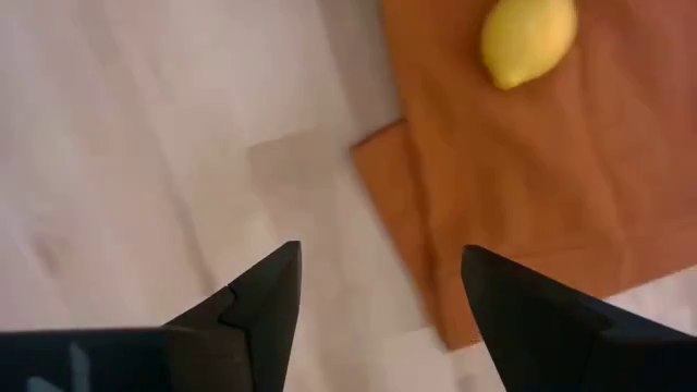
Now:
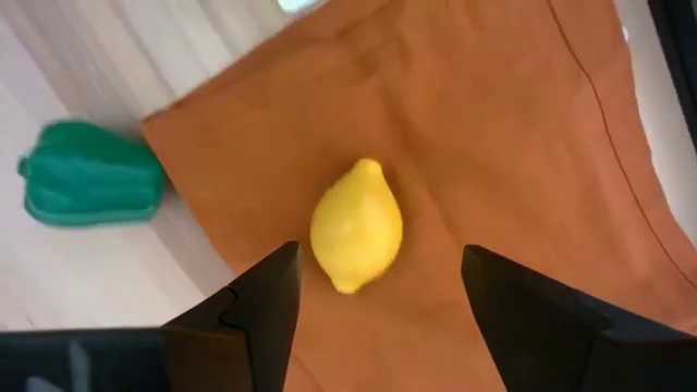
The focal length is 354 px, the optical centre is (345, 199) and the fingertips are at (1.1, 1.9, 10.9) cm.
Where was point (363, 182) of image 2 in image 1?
out of view
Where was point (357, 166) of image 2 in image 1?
out of view
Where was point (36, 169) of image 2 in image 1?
out of view
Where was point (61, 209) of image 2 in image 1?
out of view
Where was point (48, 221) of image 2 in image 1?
out of view
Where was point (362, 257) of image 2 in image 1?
[543, 43]
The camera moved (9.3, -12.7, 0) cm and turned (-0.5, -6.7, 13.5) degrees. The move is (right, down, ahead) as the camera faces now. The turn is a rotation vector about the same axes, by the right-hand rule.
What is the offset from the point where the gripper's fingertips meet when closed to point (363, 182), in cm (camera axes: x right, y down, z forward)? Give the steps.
In image 1: out of view, so can't triangulate
Depth ≈ 17.0 cm
Right of the camera = (x − centre x) × depth ÷ focal length = (363 − 345) × 17.0 ÷ 354 = 0.9 cm
Down from the camera = (y − centre y) × depth ÷ focal length = (182 − 199) × 17.0 ÷ 354 = -0.8 cm
Offset = (right, down, depth) − fingertips = (0.9, -0.8, 17.0) − (1.1, 1.9, 10.9) = (-0.2, -2.7, 6.1) cm
Between the fingers? no
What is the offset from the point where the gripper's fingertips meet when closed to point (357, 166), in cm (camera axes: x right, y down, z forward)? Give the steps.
In image 1: out of view, so can't triangulate
Depth ≈ 17.6 cm
Right of the camera = (x − centre x) × depth ÷ focal length = (357 − 345) × 17.6 ÷ 354 = 0.6 cm
Down from the camera = (y − centre y) × depth ÷ focal length = (166 − 199) × 17.6 ÷ 354 = -1.6 cm
Offset = (right, down, depth) − fingertips = (0.6, -1.6, 17.6) − (1.1, 1.9, 10.9) = (-0.5, -3.5, 6.7) cm
Between the fingers? no
